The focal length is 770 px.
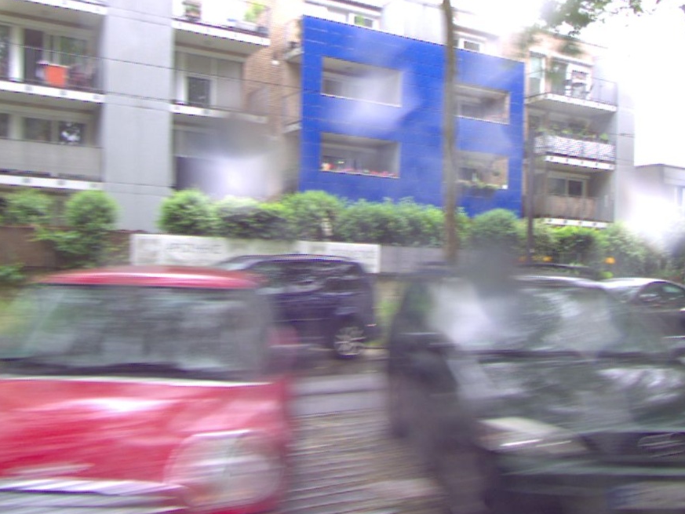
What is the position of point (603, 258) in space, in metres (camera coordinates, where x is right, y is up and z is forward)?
(11.34, -0.08, 34.13)

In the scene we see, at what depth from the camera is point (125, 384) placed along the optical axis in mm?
3369

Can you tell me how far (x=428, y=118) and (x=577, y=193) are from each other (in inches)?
378

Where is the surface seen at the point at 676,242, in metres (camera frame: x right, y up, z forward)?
(15.59, 0.67, 36.70)

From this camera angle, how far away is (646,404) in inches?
152

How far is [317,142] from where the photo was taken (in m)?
31.3

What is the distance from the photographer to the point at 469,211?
33.6 meters

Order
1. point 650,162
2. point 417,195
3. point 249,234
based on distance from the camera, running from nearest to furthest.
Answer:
point 249,234 → point 417,195 → point 650,162

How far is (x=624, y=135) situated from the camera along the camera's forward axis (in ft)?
128

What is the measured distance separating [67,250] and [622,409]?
19.6m

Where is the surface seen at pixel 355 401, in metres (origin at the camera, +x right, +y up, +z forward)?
(0.14, -1.47, 8.14)

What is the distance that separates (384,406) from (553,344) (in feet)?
5.38

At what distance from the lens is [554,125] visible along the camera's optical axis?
119 ft

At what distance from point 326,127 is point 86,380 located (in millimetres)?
27006

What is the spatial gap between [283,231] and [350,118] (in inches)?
292

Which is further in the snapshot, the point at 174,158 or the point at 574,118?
the point at 574,118

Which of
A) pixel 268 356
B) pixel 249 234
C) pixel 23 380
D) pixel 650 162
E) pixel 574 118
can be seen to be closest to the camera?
pixel 23 380

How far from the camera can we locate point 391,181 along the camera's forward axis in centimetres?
3137

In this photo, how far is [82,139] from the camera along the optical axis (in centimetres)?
2628

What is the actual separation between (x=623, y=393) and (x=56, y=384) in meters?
2.66

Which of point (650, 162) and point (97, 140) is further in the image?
point (650, 162)

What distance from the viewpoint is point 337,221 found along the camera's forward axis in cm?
2675
